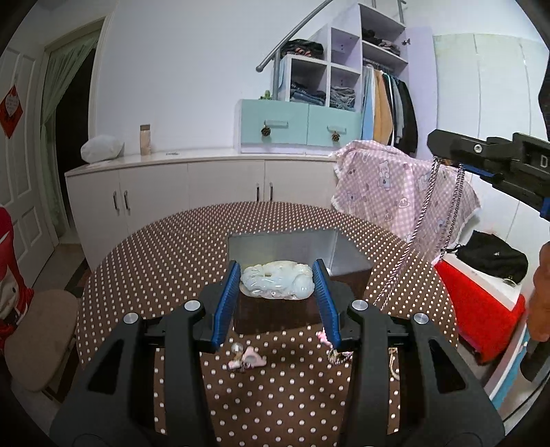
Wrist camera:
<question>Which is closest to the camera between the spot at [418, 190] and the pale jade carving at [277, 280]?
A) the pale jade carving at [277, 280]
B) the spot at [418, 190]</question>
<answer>A</answer>
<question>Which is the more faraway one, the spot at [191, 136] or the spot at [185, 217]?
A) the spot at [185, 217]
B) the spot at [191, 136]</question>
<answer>B</answer>
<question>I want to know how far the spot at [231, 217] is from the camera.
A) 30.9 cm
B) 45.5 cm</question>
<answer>B</answer>
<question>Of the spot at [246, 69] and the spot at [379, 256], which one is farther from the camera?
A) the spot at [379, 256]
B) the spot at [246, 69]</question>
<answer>B</answer>
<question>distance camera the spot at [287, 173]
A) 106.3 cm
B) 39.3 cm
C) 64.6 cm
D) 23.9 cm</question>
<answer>A</answer>
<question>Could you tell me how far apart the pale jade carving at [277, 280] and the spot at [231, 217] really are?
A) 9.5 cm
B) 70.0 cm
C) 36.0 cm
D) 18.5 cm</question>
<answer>C</answer>
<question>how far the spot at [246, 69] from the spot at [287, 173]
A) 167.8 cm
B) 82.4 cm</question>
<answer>B</answer>
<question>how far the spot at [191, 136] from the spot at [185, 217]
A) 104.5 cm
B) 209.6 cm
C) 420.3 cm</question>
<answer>A</answer>
